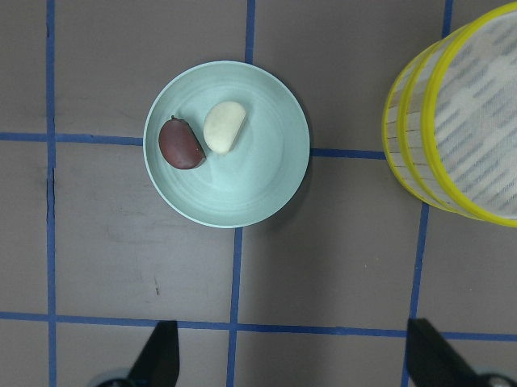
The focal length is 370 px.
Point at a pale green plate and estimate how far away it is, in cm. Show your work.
Location: (239, 187)
Opposite edges: (143, 144), (308, 144)
Size in the image = 308 − 143 = 165 px
Actual size ≈ 19.8 cm
Distance from the camera = focal length × actual size ÷ size in the image = 370 × 19.8 ÷ 165 = 44.4 cm
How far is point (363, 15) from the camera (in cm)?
45.7
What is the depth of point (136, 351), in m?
0.50
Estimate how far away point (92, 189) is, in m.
0.47
